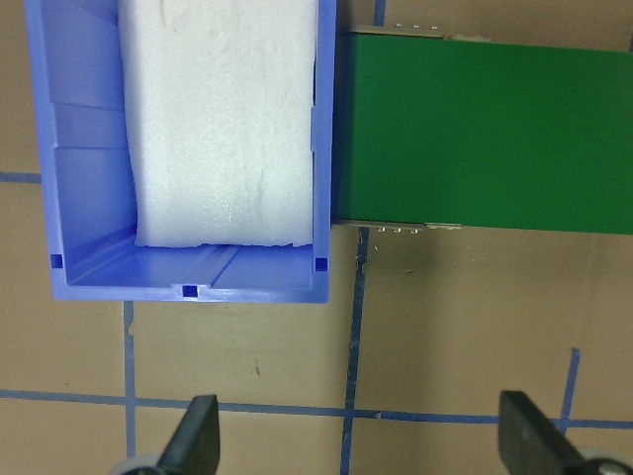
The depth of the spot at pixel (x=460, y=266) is 47.5 cm.
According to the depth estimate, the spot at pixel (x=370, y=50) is 36.5 cm from the camera.
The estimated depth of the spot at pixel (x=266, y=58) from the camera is 40.1 cm.
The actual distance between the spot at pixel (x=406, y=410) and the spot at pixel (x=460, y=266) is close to 17.1 cm.
